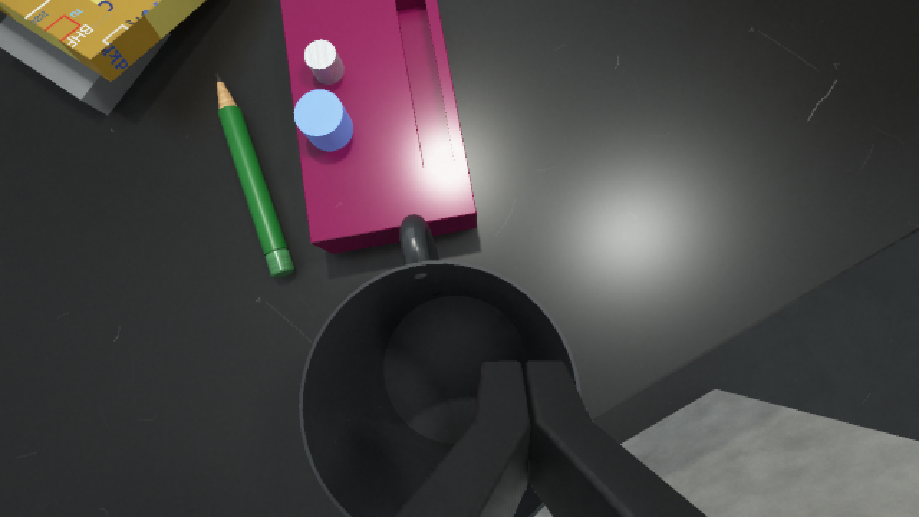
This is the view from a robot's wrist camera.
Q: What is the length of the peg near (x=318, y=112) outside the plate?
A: about 2.0 cm
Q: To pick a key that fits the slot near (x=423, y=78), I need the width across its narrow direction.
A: about 1.7 cm
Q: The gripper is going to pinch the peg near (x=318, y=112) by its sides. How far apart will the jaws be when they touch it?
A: about 2.5 cm
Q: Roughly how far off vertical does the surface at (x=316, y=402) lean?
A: about 1°
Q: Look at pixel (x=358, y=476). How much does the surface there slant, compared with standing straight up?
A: about 1°
